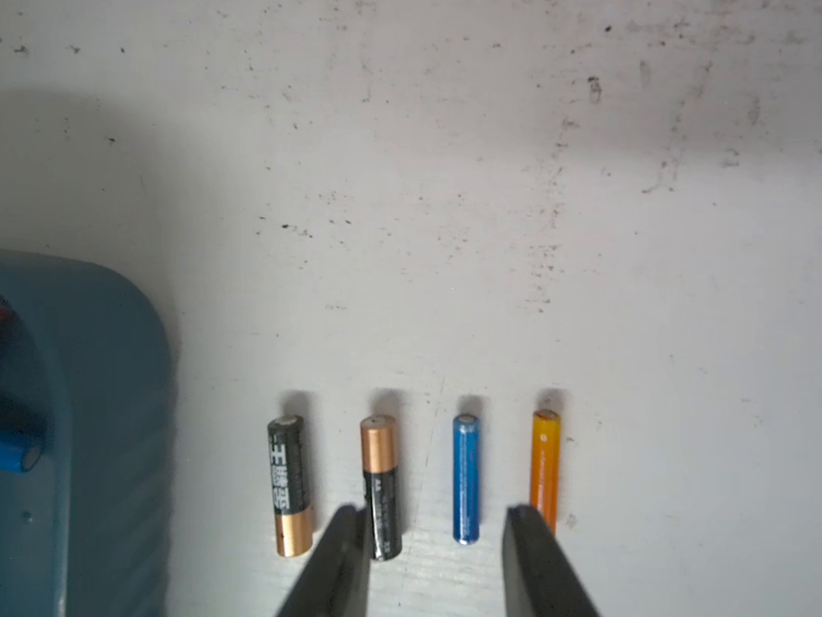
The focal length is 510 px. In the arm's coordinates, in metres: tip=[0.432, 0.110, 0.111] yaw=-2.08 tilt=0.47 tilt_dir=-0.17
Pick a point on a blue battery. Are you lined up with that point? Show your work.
Blue battery: pixel (465, 424)
Spot straight below the gripper: (470, 377)
Offset right in the picture ≈ -0.001 m
Offset up in the picture ≈ -0.014 m
Picture right, in the arm's axes = (cos(yaw), sin(yaw)) = (cos(-2.08), sin(-2.08)) = (-0.487, -0.873)
Picture up, in the arm's axes = (-sin(yaw), cos(yaw)) = (0.873, -0.487)
Move = offset right × picture right + offset up × picture up = -0.001 × (-0.487, -0.873) + (-0.014) × (0.873, -0.487) = (-0.012, 0.008) m
Goal = tip + move = (0.432, 0.110) + (-0.012, 0.008) = (0.420, 0.118) m
Length of the move = √((-0.012)² + 0.008²) = 0.014 m
Lined up (within 0.02 m)? 0.014 < 0.02, so yes
